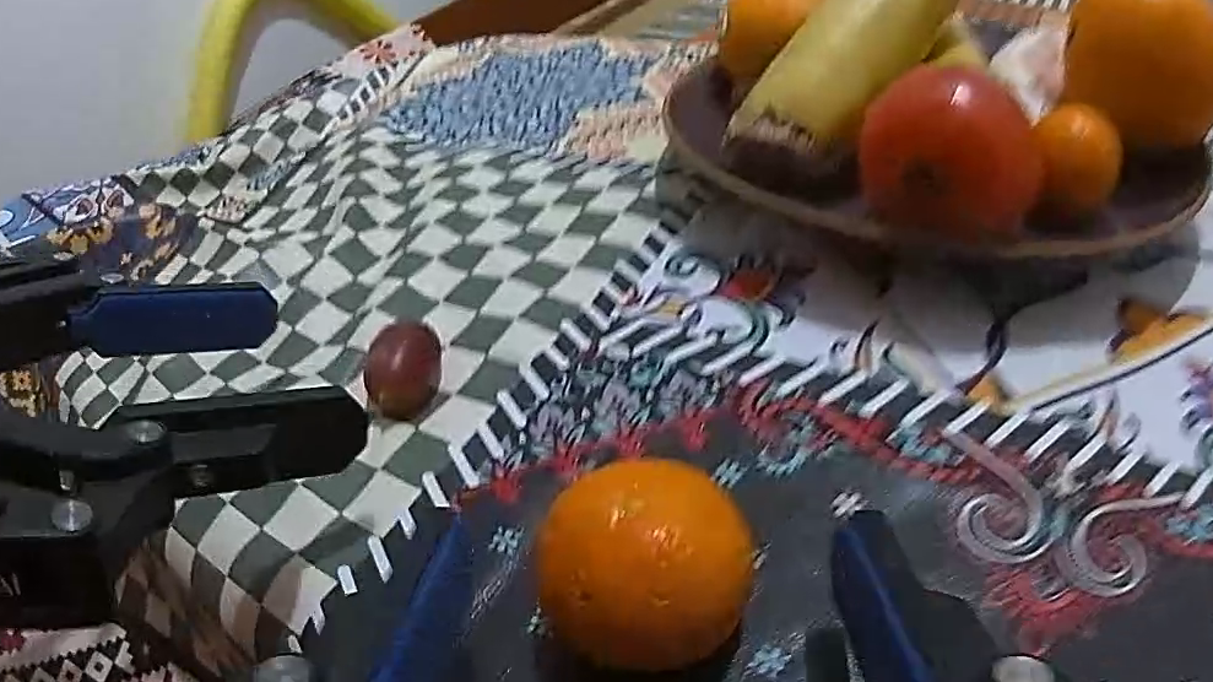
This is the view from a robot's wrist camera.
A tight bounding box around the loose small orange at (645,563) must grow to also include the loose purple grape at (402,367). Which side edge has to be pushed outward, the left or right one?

Left.

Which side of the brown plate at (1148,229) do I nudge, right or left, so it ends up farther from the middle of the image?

Left.

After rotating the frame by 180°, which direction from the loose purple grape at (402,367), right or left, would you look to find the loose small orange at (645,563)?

Left.

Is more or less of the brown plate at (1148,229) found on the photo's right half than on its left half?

More.

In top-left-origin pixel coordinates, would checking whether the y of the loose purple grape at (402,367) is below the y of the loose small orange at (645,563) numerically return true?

Yes.

